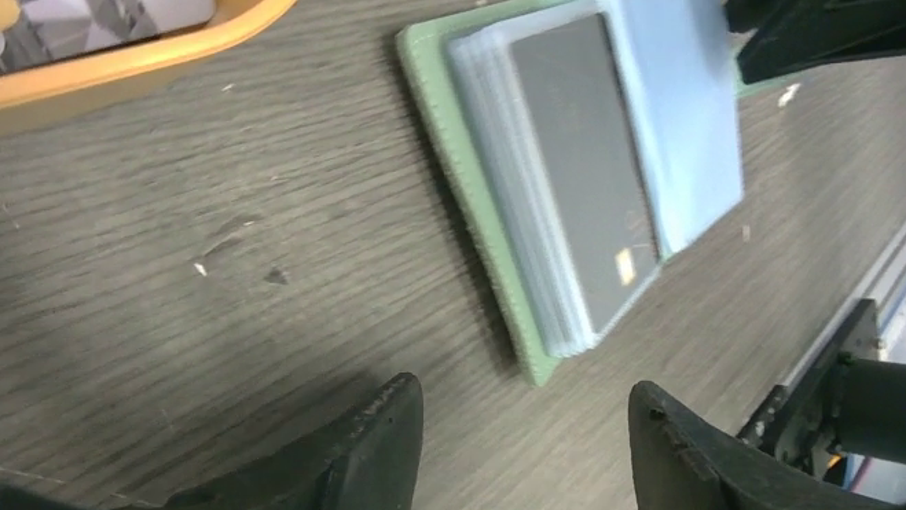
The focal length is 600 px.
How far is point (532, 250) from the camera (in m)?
0.17
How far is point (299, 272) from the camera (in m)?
0.13
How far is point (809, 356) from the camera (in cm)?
37.8
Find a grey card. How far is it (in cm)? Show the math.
Location: (564, 58)
Edge pixels: (554, 28), (631, 302)
Apparent size = sqrt((631 - 554)^2 + (302 - 28)^2) = 285 px
Actual size ≈ 8.6 cm
Depth = focal length * actual size / apparent size = 600 * 8.6 / 285 = 18.1 cm
